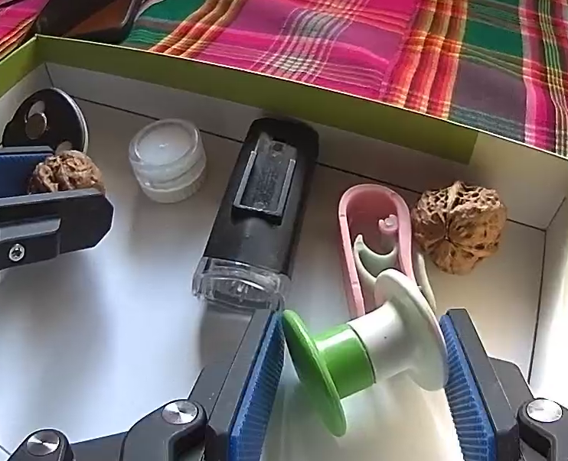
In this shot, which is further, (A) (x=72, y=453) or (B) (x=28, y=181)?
(B) (x=28, y=181)

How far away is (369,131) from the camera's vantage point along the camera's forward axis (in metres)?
0.15

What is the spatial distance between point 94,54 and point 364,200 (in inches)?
5.26

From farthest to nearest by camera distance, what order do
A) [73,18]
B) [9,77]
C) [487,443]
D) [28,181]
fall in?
[73,18]
[9,77]
[28,181]
[487,443]

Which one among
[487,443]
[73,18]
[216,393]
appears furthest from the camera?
[73,18]

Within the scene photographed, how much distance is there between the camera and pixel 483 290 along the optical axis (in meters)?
0.14

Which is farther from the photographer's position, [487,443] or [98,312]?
[98,312]

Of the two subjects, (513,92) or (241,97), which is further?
(513,92)

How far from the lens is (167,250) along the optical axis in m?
0.16

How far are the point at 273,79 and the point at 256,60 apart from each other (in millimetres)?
78

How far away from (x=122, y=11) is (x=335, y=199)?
19.4 cm

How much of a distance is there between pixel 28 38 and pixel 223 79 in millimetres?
178

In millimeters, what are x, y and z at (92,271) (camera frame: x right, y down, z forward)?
(-66, 14, 153)

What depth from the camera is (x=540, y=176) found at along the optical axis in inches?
5.32

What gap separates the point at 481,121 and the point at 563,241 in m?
0.09

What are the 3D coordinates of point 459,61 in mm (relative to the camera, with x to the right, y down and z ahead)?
(89, -88, 220)

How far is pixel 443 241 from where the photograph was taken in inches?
5.00

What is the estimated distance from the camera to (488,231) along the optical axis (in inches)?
4.84

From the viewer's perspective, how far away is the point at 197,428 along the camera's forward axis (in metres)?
0.08

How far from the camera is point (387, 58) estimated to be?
0.735 ft

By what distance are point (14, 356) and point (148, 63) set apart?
120 mm

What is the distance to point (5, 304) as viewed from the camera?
0.15 m

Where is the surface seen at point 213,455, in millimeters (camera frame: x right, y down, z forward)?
(-13, 40, 76)
